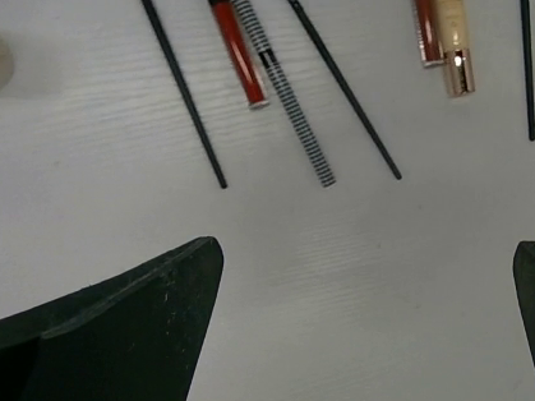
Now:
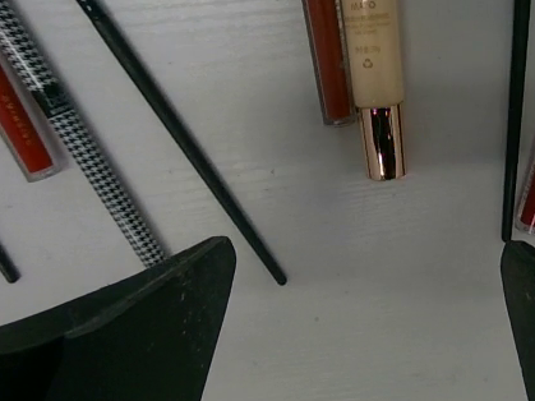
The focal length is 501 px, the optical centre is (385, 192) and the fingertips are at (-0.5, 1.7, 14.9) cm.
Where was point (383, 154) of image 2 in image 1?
[460, 79]
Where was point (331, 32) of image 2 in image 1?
[429, 11]
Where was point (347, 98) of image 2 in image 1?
[438, 49]
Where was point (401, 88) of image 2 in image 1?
[467, 41]
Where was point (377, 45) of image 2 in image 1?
[458, 14]
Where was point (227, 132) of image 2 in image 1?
[366, 76]
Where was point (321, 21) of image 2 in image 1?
[423, 5]
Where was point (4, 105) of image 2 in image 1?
[241, 61]
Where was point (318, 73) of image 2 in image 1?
[420, 36]
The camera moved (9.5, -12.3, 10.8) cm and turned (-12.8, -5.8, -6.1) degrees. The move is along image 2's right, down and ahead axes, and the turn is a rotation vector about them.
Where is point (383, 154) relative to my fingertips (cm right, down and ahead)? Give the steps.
Match in image 1: (460, 79)
Lens distortion: small
Corrected for the turn = (460, 79) rotated by (12.8, 5.8, 6.1) degrees = (540, -38)
Parallax in y = -38 − 154 = -192 px
Pixels from centre = -38 − 192 = -230 px
Depth = (focal length × move down − pixels from centre × move ahead) ÷ parallax = (501 × (-12.3) − (-230) × 10.8) ÷ (-192) = (-6162.3 − (-2484)) ÷ (-192) = -3678.3 ÷ (-192) = 19.2 cm
Right of the camera = (x − centre x) × depth ÷ focal length = (383 − 385) × 19.2 ÷ 501 = -0.1 cm
Down from the camera = (y − centre y) × depth ÷ focal length = (154 − 192) × 19.2 ÷ 501 = -1.5 cm
Offset = (right, down, depth) − fingertips = (-0.1, -1.5, 19.2) − (-0.5, 1.7, 14.9) = (0.4, -3.2, 4.3) cm
Between the fingers? no
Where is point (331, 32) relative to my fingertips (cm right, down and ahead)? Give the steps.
Match in image 1: (429, 11)
Lens distortion: small
Corrected for the turn = (429, 11) rotated by (12.8, 5.8, 6.1) degrees = (517, -124)
Parallax in x = 517 − 331 = 186 px
Pixels from centre = 517 − 385 = 132 px
Depth = (focal length × move right − pixels from centre × move ahead) ÷ parallax = (501 × 9.5 − 132 × 10.8) ÷ 186 = (4759.5 − 1425.6) ÷ 186 = 3333.9 ÷ 186 = 17.9 cm
Right of the camera = (x − centre x) × depth ÷ focal length = (331 − 385) × 17.9 ÷ 501 = -1.9 cm
Down from the camera = (y − centre y) × depth ÷ focal length = (32 − 192) × 17.9 ÷ 501 = -5.7 cm
Offset = (right, down, depth) − fingertips = (-1.9, -5.7, 17.9) − (-0.5, 1.7, 14.9) = (-1.4, -7.4, 3.0) cm
Between the fingers? no
